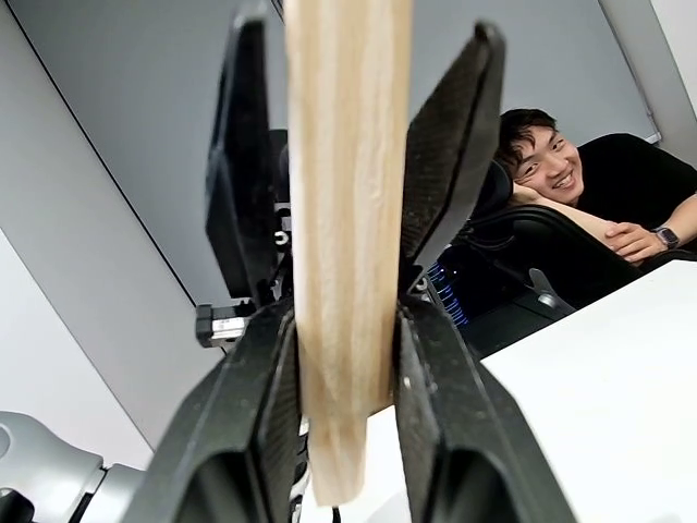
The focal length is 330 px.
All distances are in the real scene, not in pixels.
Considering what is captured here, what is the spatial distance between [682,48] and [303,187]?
165.3 centimetres

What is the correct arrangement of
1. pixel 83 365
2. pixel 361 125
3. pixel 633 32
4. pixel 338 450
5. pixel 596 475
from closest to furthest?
pixel 361 125 < pixel 338 450 < pixel 596 475 < pixel 83 365 < pixel 633 32

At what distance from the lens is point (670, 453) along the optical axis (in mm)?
285

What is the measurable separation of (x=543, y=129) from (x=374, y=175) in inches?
41.04

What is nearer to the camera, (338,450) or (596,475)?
(338,450)

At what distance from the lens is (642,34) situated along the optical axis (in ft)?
3.596

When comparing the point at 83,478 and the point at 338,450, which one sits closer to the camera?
the point at 338,450

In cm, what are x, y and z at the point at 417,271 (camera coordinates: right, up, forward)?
(1.9, 0.2, 8.8)

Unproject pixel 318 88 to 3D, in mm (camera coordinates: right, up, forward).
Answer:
(-6, 37, 64)

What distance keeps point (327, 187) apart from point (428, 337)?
0.122 feet

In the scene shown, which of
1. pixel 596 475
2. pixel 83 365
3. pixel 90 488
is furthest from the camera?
pixel 83 365

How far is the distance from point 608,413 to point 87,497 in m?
0.467

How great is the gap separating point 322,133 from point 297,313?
1.53 inches

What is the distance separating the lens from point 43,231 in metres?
0.898

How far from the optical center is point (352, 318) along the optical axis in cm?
7.5

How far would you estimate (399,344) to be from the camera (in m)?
0.079

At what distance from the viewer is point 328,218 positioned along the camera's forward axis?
0.069m

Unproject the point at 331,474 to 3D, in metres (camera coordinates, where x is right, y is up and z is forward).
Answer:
(-0.005, -0.056, 0.096)

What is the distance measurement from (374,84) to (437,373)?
56mm

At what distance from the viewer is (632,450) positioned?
1.006ft

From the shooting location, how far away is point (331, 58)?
0.062m

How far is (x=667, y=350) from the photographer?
0.386 metres
